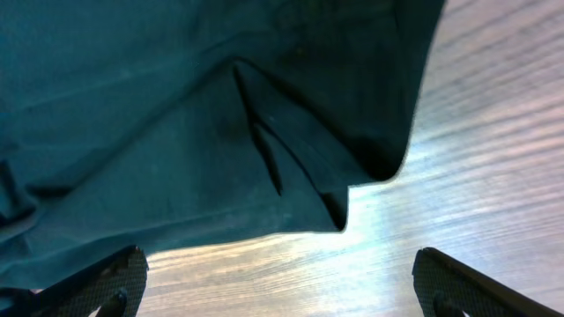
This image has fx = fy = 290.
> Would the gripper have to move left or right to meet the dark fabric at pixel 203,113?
left
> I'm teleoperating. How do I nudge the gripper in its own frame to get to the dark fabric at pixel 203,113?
Left 0.042 m, then up 0.028 m, then forward 0.079 m
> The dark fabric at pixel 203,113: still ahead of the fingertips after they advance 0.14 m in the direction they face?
No
